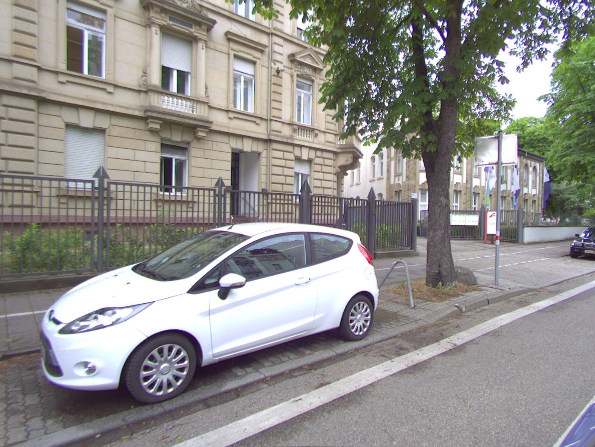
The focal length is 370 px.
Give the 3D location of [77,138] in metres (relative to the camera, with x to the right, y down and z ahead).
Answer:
(-7.22, -2.67, 12.33)

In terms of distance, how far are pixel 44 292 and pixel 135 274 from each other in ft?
11.8

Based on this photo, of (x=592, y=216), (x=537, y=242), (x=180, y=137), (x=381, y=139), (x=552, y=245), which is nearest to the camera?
(x=381, y=139)

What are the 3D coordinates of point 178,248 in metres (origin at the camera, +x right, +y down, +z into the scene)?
(-1.47, 0.29, 4.61)

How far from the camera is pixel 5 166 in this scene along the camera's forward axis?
10892 millimetres

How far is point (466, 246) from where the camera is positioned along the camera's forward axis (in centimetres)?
1772

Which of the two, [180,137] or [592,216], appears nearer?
[180,137]

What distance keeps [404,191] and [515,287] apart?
842 inches

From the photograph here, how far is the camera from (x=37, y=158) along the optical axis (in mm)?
11512

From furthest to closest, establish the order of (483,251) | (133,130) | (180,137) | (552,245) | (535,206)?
(535,206), (552,245), (483,251), (180,137), (133,130)

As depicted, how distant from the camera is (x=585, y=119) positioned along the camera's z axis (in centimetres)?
1939

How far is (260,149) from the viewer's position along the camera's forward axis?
16.5 m

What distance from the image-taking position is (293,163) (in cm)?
1741

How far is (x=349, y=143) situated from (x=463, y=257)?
8.27 m

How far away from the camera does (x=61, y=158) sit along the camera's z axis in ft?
39.0

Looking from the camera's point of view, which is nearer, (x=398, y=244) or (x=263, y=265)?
(x=263, y=265)

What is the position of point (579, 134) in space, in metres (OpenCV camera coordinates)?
(15.47, -4.67, 19.69)

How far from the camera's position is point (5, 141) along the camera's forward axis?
429 inches

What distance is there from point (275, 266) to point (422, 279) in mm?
4652

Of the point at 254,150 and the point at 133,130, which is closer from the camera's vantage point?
the point at 133,130

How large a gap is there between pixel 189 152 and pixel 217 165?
123 cm

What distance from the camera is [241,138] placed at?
52.1ft

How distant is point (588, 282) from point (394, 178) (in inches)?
863
